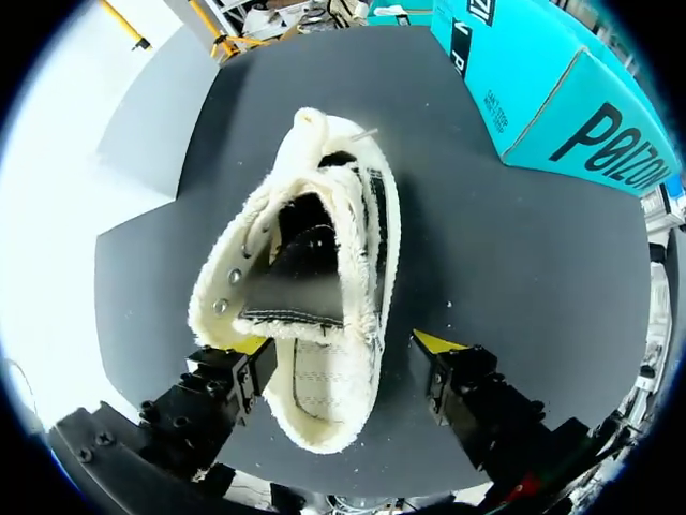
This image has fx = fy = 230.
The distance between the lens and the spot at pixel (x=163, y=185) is 20.9 centimetres.
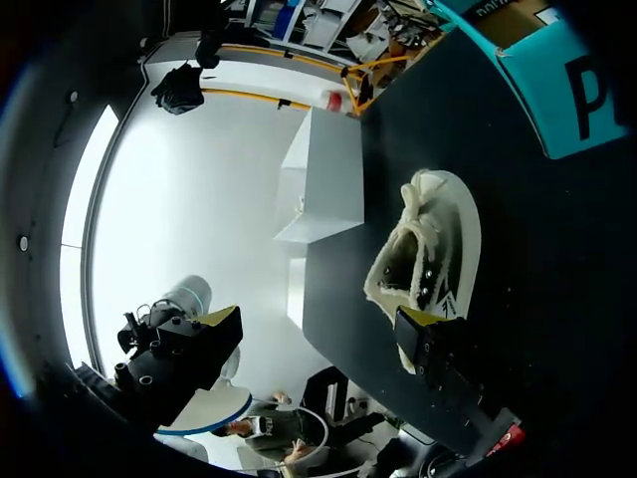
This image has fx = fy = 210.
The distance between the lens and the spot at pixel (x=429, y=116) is 27.8 centimetres.
